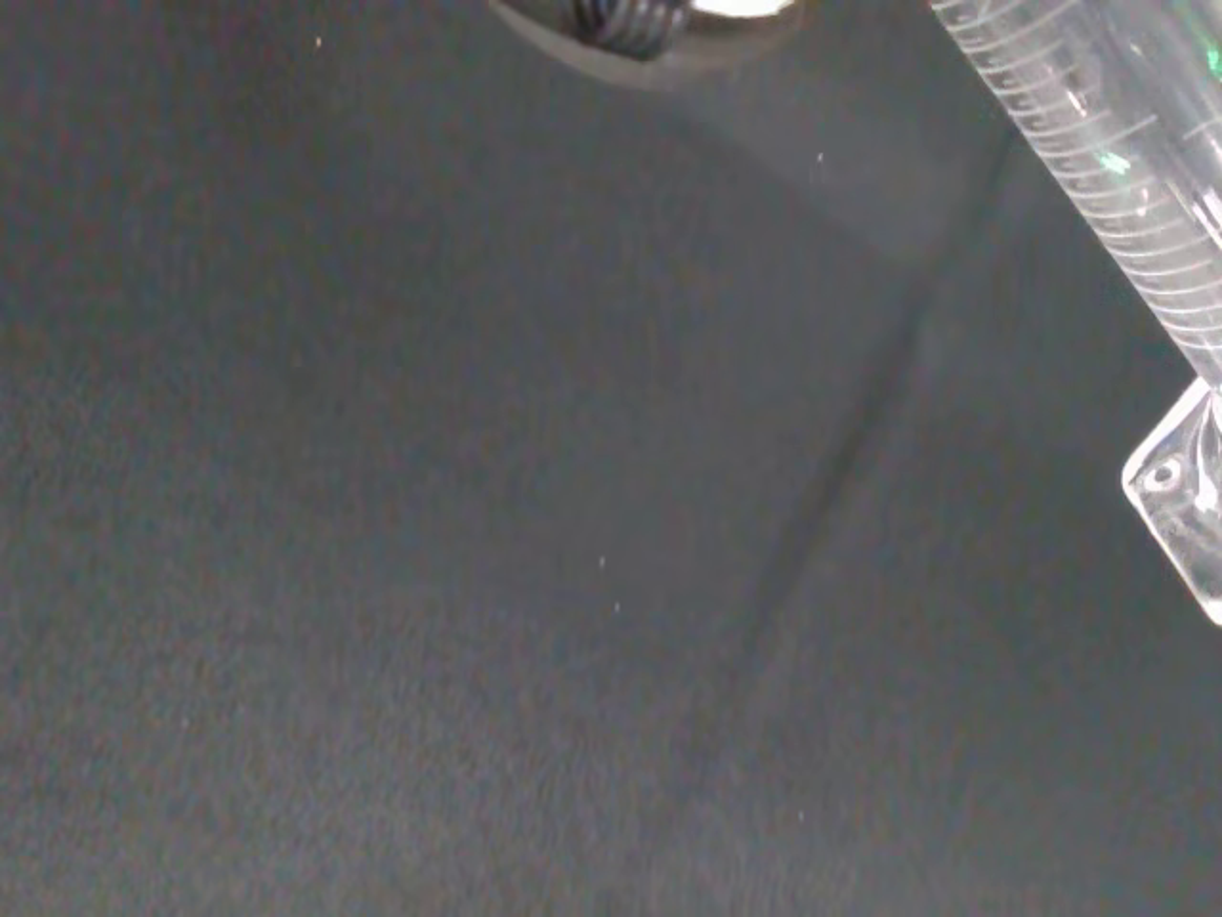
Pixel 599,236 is 0 millimetres above the table.
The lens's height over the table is 274 millimetres.
